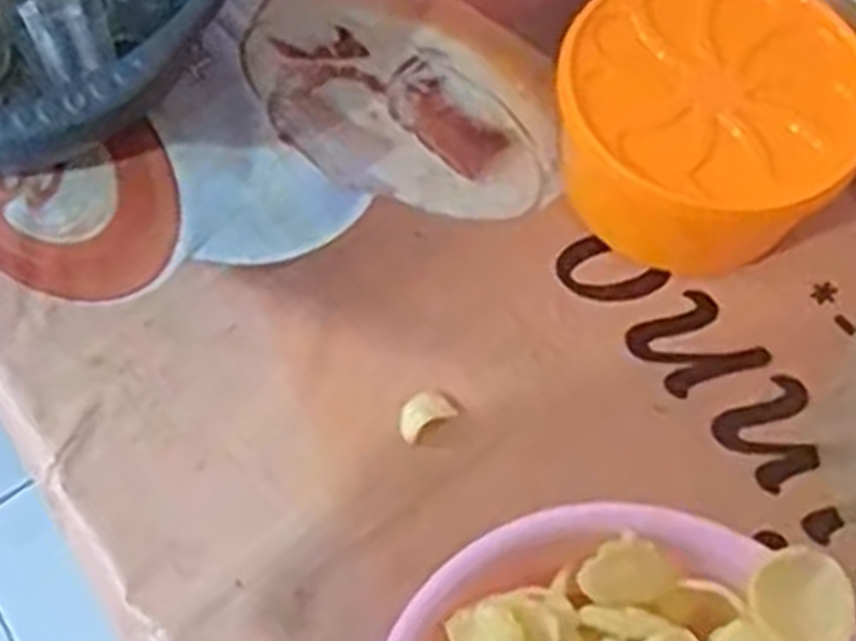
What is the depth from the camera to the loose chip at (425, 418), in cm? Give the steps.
Edges: (401, 438), (455, 402)
Actual span parallel to the image plane ≈ 4.3 cm
Span in the image = sqrt((455 - 401)^2 + (438 - 402)^2) = 65 px
Focal length ≈ 1180 px
Distance from the camera = focal length * actual span / span in the image = 1180 * 4.3 / 65 = 78.1 cm
